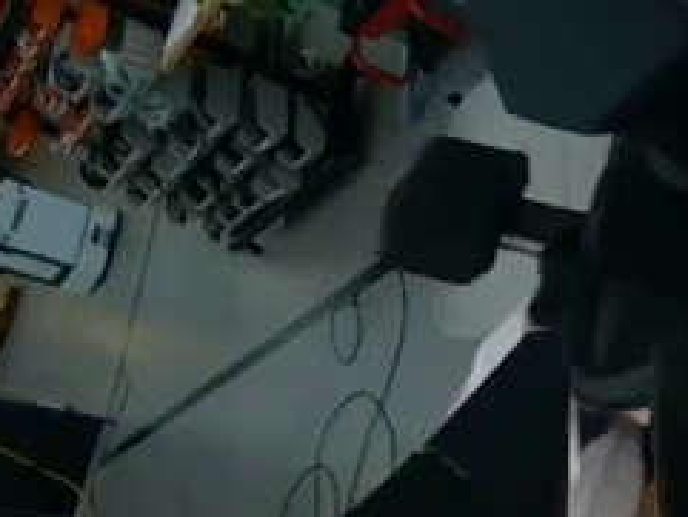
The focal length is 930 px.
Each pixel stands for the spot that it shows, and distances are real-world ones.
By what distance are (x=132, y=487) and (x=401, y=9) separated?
2.332 m

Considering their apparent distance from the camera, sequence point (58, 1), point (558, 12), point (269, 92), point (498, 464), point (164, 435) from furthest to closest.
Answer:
point (164, 435), point (269, 92), point (58, 1), point (558, 12), point (498, 464)

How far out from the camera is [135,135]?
3.512 metres

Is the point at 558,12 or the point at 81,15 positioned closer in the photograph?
the point at 558,12

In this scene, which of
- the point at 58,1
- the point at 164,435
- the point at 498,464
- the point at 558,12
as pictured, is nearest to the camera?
the point at 498,464

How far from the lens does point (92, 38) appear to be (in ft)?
9.999

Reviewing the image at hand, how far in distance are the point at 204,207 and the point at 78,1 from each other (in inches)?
37.59

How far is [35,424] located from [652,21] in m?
4.457

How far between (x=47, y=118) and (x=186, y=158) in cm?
48.2

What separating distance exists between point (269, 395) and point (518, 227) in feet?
9.824

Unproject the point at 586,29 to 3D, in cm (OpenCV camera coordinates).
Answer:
(5.3, -5.0, 19.4)

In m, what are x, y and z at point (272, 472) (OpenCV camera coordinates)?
(-0.207, 0.667, 3.005)

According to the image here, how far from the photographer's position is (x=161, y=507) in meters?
3.739

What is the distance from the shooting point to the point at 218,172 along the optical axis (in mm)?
3614

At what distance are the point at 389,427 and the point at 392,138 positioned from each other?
1094 millimetres

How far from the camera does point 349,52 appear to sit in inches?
131.83

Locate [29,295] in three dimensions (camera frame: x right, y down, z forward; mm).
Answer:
(-1731, 203, 5659)

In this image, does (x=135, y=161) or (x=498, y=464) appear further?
(x=135, y=161)

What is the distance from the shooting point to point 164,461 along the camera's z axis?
12.792ft

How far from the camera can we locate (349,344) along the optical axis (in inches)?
112.74

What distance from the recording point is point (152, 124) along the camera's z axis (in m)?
3.424

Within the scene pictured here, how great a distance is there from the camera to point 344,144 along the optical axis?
3.444 metres

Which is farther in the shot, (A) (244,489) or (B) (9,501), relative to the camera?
(B) (9,501)
